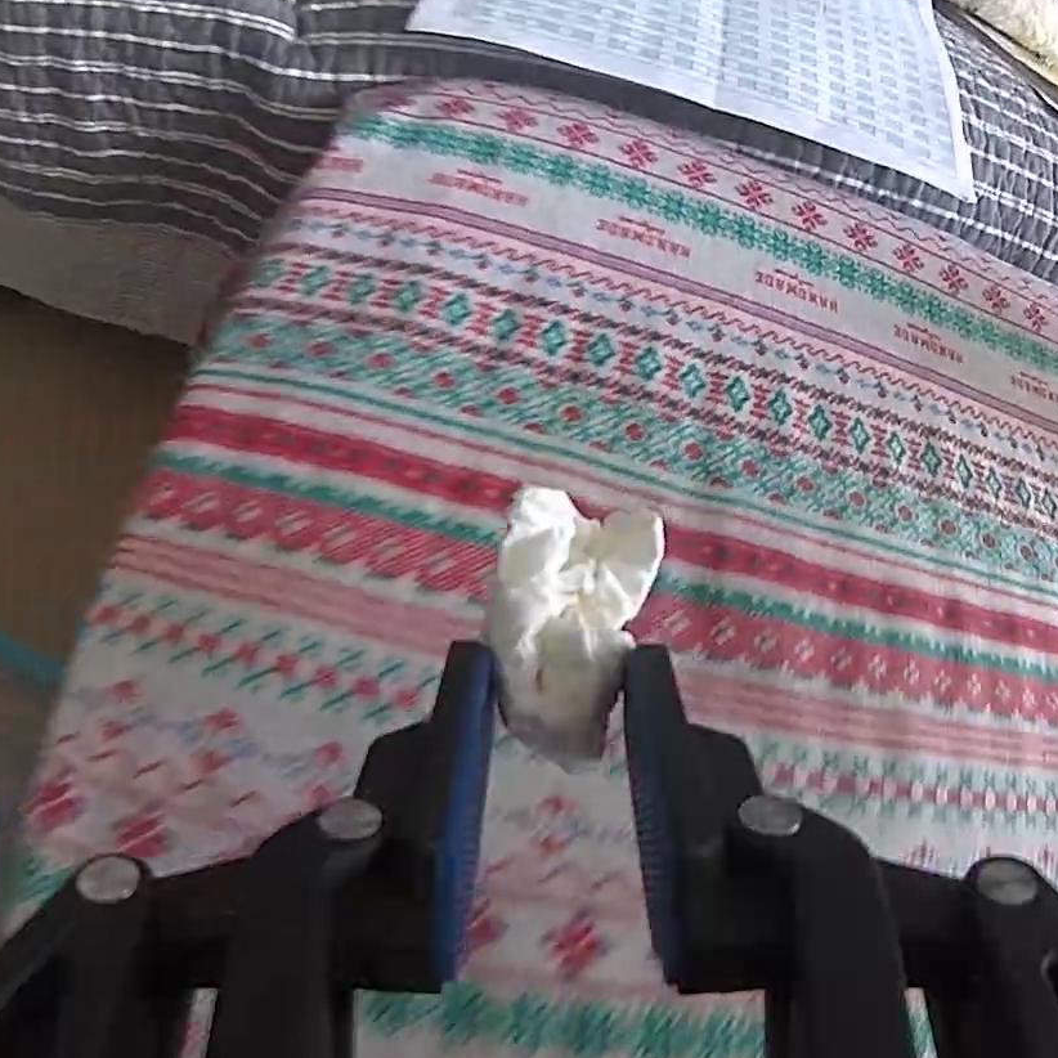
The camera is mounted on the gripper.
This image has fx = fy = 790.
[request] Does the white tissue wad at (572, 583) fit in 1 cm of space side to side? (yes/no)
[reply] No.
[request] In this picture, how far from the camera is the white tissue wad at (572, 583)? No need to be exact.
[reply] About 0.12 m.
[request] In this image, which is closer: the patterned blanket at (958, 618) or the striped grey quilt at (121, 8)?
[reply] The patterned blanket.
